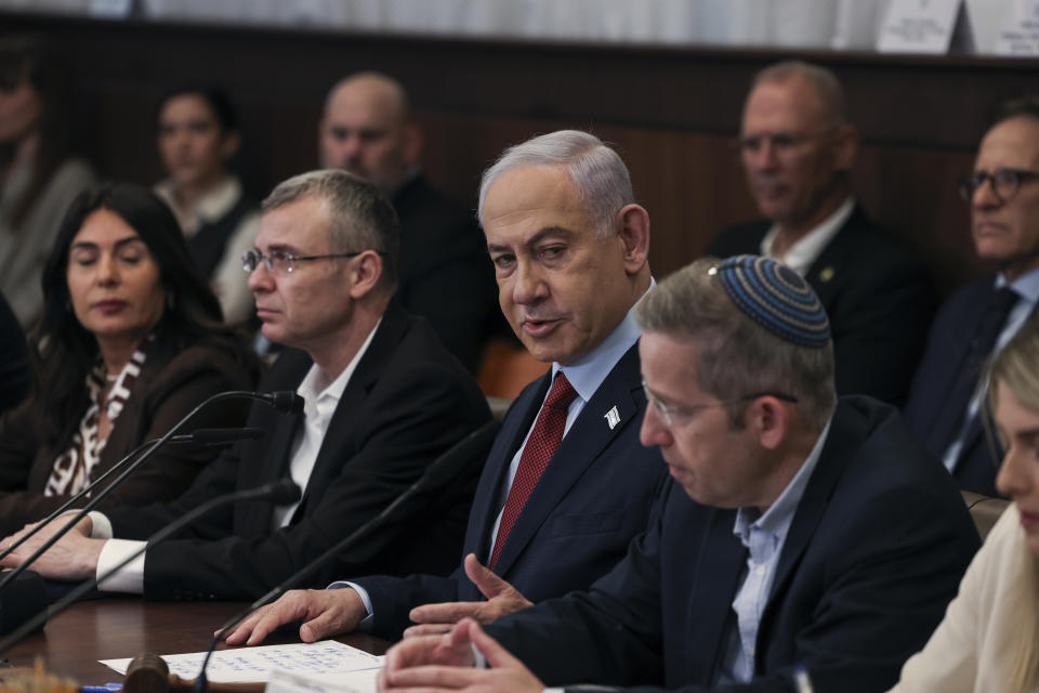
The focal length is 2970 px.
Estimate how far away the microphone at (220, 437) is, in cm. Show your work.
Edges: (169, 440), (261, 435)
Real size parallel to the image plane ≈ 16.7 cm
Size in pixels = √((261 - 169)² + (440 - 435)²) = 92 px
Depth = focal length · real size / size in pixels = 2970 · 16.7 / 92 = 539.1 cm
